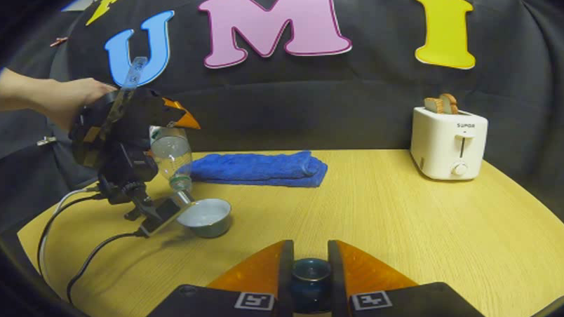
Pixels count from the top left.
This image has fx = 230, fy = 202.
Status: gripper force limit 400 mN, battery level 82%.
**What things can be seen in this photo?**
There is a white toaster with bread in it, a folded blue towel, a clear bottle, a small bowl, a hand holding a gripper device, another gripper's orange fingers, and colorful letters on a dark backdrop.

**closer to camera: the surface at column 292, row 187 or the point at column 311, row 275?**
The point at column 311, row 275

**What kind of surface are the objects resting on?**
They are resting on a light wood-colored tabletop.

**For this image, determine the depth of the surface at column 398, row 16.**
38.3 cm

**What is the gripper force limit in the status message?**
400 mN

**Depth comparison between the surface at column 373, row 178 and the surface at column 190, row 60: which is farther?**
The surface at column 190, row 60

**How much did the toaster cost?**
The photo can't tell that.

